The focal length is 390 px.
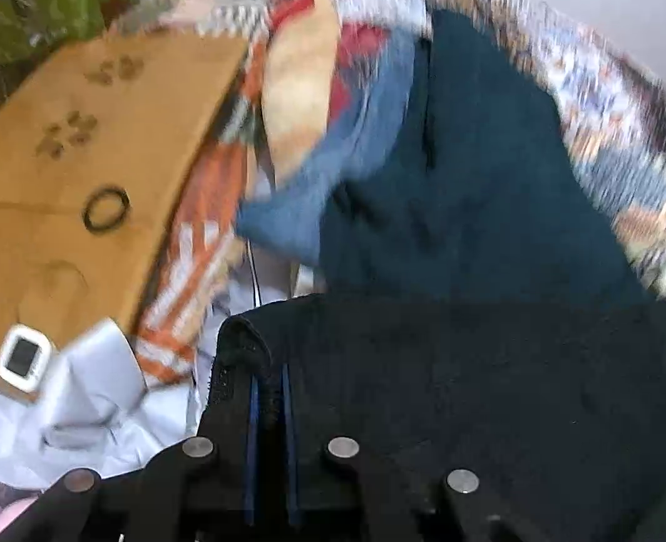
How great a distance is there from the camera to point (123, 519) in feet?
0.18

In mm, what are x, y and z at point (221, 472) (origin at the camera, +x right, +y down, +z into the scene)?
(-21, 41, 68)

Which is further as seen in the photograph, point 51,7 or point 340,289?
point 51,7

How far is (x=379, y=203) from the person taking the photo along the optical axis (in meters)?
0.22

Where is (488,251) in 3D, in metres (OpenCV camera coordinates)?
(0.101, -0.013, 0.236)

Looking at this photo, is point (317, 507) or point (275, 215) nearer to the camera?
point (317, 507)

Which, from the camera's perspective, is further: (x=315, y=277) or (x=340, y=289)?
(x=315, y=277)

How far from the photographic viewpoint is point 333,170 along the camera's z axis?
0.25 metres

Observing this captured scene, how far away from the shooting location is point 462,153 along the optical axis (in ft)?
0.85

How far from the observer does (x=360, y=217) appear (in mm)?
220

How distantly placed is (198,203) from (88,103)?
0.692ft

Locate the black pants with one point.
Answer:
[488,373]

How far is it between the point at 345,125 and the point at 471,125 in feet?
0.33

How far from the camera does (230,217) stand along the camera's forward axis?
1.104 feet

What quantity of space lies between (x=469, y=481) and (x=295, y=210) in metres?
0.20

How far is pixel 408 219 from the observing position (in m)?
0.22

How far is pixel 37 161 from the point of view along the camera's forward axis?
30.1 centimetres

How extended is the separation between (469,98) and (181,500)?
32.7 centimetres
